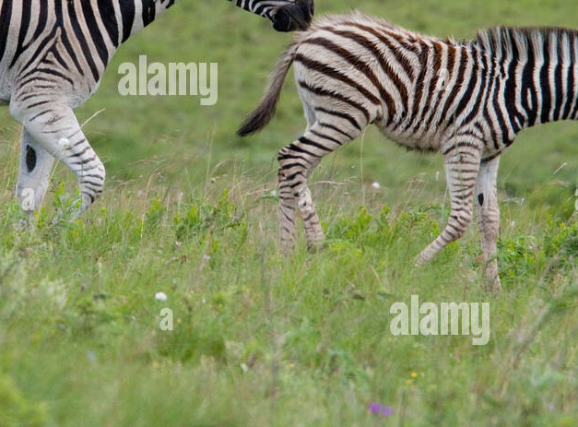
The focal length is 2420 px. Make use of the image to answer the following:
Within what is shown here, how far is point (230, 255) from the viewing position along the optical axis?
1405 cm

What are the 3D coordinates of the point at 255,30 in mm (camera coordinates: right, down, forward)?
(-717, -3962, 52419)

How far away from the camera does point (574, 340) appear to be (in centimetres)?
1199

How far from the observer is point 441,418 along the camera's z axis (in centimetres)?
985

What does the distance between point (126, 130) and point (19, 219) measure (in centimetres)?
2605

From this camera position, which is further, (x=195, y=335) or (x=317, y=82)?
(x=317, y=82)

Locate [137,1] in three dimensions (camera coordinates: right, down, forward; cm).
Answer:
(-96, -134, 1527)

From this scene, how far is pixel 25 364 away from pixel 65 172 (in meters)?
12.3

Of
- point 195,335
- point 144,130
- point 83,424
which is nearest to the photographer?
point 83,424

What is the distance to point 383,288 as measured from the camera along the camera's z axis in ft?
41.7

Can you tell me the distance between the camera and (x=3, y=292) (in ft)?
35.4

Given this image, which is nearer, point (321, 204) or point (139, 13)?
point (139, 13)

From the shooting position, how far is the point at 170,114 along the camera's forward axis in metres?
42.8

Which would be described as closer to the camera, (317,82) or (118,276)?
(118,276)

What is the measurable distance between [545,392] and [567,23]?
38.3m

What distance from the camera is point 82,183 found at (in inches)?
562

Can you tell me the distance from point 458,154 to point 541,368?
5392 millimetres

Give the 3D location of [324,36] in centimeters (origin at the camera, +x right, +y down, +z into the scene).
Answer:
(24, -120, 1639)

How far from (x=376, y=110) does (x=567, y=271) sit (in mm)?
1895

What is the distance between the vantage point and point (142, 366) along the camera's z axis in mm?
10020

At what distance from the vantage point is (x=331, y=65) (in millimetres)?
16134

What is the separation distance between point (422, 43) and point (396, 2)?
34996mm

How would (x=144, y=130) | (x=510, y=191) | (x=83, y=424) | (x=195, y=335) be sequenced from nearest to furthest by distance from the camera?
(x=83, y=424) → (x=195, y=335) → (x=510, y=191) → (x=144, y=130)
